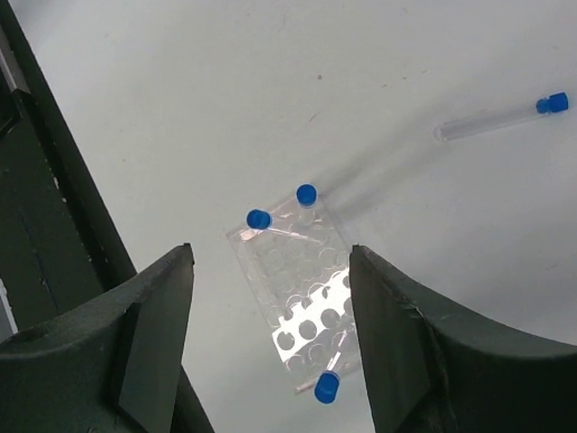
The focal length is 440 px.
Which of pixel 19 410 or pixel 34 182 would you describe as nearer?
pixel 19 410

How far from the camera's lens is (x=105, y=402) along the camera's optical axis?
7.3cm

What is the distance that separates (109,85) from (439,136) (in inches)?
13.65

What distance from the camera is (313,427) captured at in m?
0.339

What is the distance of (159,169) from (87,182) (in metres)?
0.102

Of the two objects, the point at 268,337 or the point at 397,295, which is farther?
the point at 268,337

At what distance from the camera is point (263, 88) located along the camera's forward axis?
394 millimetres

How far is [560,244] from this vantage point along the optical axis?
296mm

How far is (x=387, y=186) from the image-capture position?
343 millimetres

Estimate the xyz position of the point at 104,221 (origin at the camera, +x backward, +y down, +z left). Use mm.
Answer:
(-451, 5, 193)

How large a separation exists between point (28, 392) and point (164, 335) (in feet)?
0.201

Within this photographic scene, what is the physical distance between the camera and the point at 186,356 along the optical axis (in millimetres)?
387

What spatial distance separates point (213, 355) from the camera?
37.8 centimetres

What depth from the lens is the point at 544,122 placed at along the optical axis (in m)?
0.309

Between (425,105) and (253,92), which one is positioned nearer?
(425,105)

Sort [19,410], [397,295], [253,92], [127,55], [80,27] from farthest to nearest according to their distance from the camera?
1. [80,27]
2. [127,55]
3. [253,92]
4. [397,295]
5. [19,410]

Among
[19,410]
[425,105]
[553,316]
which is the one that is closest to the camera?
[19,410]

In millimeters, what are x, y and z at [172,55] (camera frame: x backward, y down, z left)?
(-439, -166, 119)

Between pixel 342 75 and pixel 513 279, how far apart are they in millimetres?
207

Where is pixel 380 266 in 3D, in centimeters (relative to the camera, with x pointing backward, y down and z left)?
(-12.3, 1.4, -2.5)

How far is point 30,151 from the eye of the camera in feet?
1.615

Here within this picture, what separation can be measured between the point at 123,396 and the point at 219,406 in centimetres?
31.6

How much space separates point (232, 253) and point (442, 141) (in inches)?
7.69
